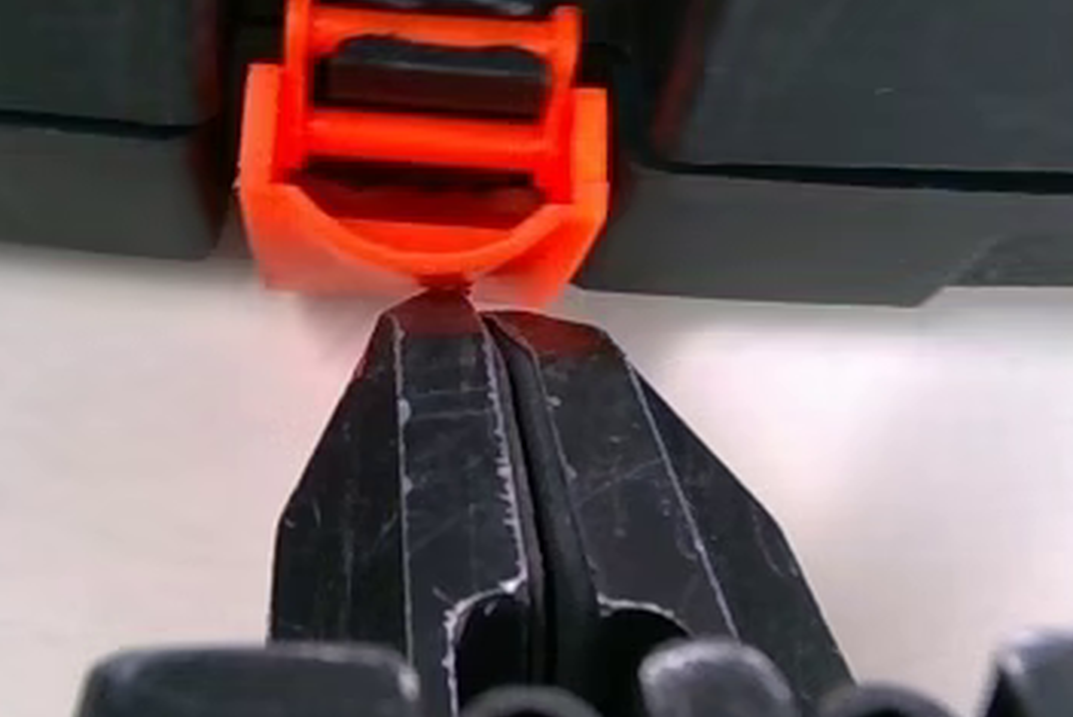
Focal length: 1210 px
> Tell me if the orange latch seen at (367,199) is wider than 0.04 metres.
Nope.
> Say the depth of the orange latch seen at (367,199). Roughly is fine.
Approx. 0.09 metres.
